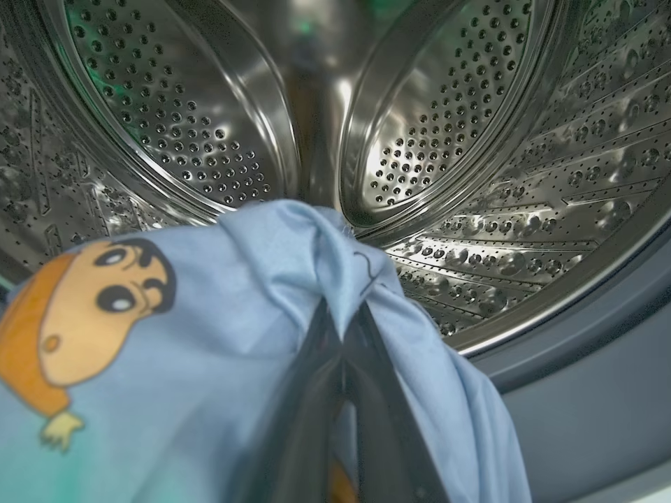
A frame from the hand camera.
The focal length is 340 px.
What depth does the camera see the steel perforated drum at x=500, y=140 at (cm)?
36.9 centimeters, roughly.
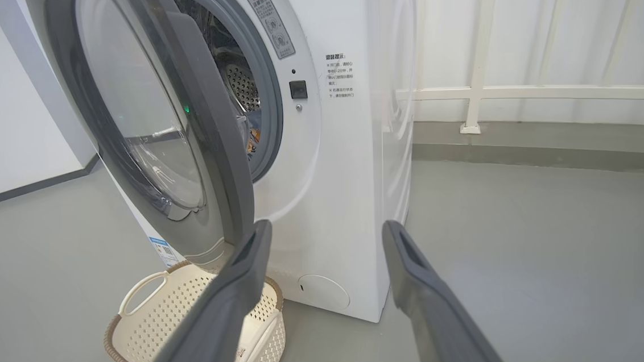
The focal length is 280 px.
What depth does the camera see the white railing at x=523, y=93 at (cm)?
86.7 centimeters, roughly.
